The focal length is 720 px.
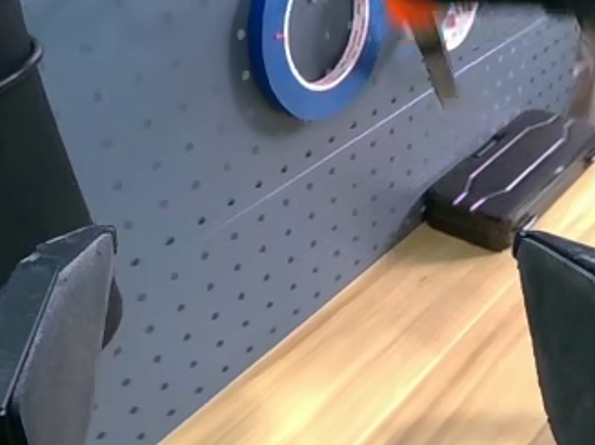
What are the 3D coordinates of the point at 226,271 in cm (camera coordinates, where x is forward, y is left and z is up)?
(43.4, 4.3, -2.9)

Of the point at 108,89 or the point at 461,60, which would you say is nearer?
the point at 108,89

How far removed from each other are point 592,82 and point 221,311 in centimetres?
54.4

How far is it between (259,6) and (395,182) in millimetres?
209

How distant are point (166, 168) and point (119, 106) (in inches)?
1.80

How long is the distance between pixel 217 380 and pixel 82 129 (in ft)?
0.675

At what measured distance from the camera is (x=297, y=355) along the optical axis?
0.508 meters

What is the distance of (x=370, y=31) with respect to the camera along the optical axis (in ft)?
1.487

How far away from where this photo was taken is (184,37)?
0.354 meters

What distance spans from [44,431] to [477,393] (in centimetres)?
41.6

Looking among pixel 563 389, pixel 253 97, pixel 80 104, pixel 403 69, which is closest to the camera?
pixel 563 389

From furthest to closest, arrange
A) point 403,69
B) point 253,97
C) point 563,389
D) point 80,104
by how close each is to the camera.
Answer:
point 403,69 → point 253,97 → point 80,104 → point 563,389

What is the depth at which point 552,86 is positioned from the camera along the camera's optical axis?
0.708 meters

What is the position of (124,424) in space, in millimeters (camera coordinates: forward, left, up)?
(413, 100, -116)

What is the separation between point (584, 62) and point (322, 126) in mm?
422

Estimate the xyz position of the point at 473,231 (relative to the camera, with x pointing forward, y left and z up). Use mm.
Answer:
(591, -142, -7)

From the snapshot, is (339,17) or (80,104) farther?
(339,17)

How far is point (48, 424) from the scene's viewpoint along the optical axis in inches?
3.63

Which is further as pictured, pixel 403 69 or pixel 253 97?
pixel 403 69

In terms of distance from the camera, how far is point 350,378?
48.7 centimetres

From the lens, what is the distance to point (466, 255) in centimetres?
58.7

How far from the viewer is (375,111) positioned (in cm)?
49.4

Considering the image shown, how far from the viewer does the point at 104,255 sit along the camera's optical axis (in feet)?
0.397
